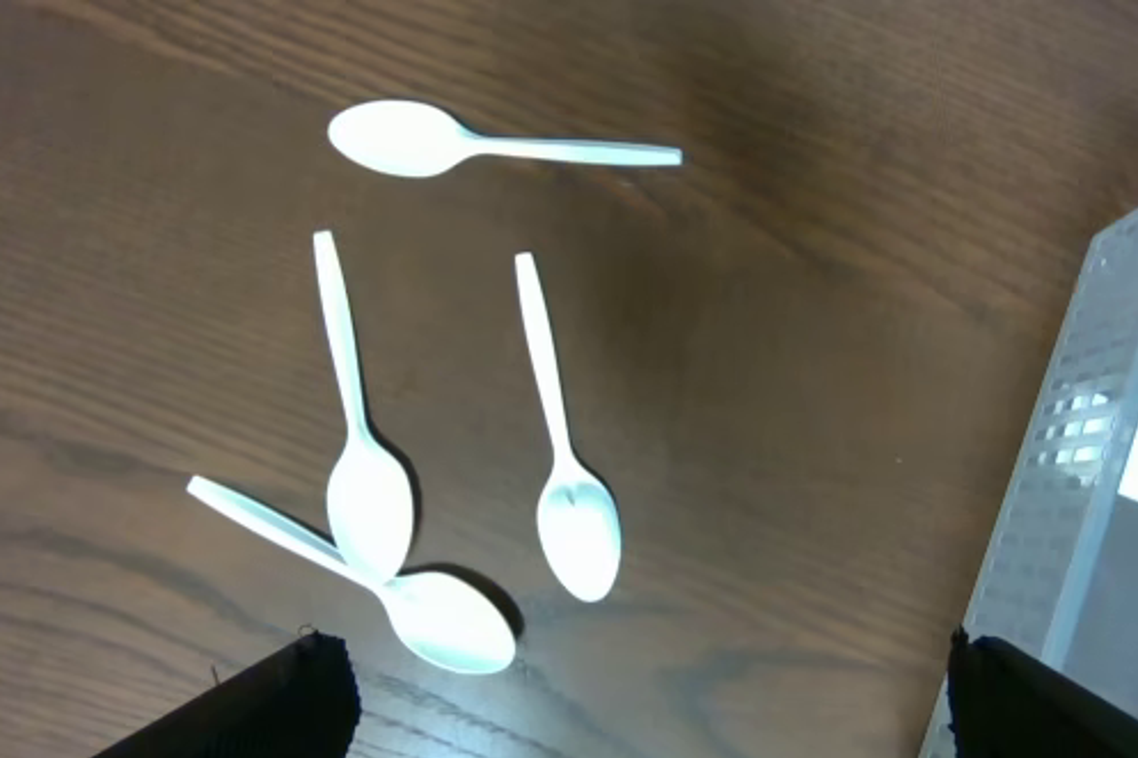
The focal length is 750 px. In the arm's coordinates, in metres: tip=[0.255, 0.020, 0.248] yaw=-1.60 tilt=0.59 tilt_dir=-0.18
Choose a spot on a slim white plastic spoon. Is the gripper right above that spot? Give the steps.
Slim white plastic spoon: pixel (580, 534)
Spot straight below the gripper: (588, 554)
Offset right in the picture ≈ -0.003 m
Offset up in the picture ≈ 0.010 m
Picture right, in the arm's axes = (cos(yaw), sin(yaw)) = (cos(-1.60), sin(-1.60)) = (-0.029, -1.000)
Picture up, in the arm's axes = (-sin(yaw), cos(yaw)) = (1.000, -0.029)
Move = offset right × picture right + offset up × picture up = -0.003 × (-0.029, -1.000) + 0.010 × (1.000, -0.029) = (0.010, 0.003) m
Goal = tip + move = (0.255, 0.020) + (0.010, 0.003) = (0.265, 0.023) m
Length of the move = √(0.010² + 0.003²) = 0.010 m
Lined up (within 0.02 m)? 0.010 < 0.02, so yes
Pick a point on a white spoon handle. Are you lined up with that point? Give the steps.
White spoon handle: pixel (326, 255)
Spot straight below the gripper: (588, 554)
Offset right in the picture ≈ -0.128 m
Offset up in the picture ≈ 0.141 m
Picture right, in the arm's axes = (cos(yaw), sin(yaw)) = (cos(-1.60), sin(-1.60)) = (-0.029, -1.000)
Picture up, in the arm's axes = (-sin(yaw), cos(yaw)) = (1.000, -0.029)
Move = offset right × picture right + offset up × picture up = -0.128 × (-0.029, -1.000) + 0.141 × (1.000, -0.029) = (0.145, 0.124) m
Goal = tip + move = (0.255, 0.020) + (0.145, 0.124) = (0.400, 0.144) m
Length of the move = √(0.145² + 0.124²) = 0.191 m
Lined up (within 0.02 m)? 0.191 ≥ 0.02, so no
